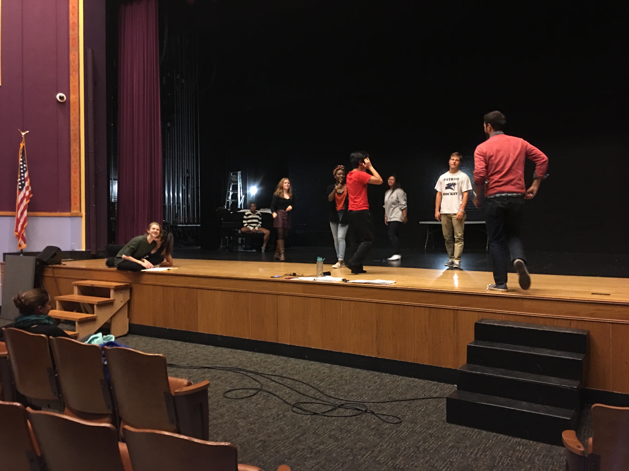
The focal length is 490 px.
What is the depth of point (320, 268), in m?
4.898
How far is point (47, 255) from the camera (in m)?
6.371
